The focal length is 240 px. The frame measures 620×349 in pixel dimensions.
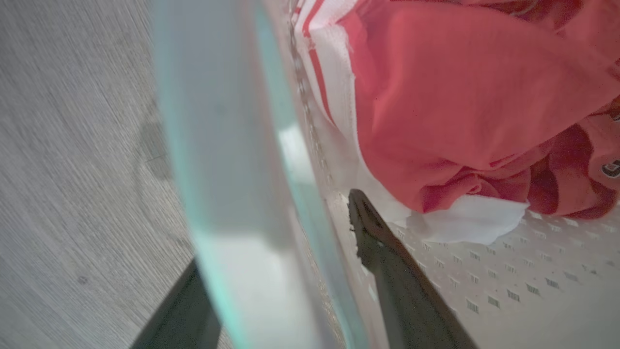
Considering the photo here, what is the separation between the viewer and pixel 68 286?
9.42 inches

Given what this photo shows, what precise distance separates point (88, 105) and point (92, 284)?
0.190m

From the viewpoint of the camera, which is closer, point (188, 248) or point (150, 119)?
point (150, 119)

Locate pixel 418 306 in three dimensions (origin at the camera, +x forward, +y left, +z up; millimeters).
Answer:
(69, -32, -41)

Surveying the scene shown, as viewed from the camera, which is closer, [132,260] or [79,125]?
[79,125]

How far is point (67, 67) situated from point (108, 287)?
0.222m

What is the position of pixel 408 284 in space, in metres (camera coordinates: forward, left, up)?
(0.075, -0.032, -0.037)

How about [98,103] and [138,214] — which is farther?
[138,214]

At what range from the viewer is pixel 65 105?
0.631ft

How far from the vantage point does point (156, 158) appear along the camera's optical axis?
8.48 inches

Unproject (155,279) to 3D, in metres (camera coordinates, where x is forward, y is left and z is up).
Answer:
(0.249, 0.166, -0.120)

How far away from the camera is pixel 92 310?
251 mm

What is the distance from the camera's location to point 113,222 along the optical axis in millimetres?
227

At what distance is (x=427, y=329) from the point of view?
6.3cm

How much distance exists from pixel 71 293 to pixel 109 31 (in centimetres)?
27.2

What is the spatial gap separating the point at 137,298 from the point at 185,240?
0.096m

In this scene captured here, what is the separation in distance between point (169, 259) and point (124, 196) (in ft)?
0.257

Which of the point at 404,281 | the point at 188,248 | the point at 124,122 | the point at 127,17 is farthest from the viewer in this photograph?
the point at 188,248

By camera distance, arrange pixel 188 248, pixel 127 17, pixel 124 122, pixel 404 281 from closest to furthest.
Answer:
1. pixel 404 281
2. pixel 127 17
3. pixel 124 122
4. pixel 188 248

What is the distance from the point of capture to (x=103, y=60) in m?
0.184

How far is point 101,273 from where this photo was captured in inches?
9.44

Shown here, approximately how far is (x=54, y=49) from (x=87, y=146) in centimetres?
8.2

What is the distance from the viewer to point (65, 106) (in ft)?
0.632
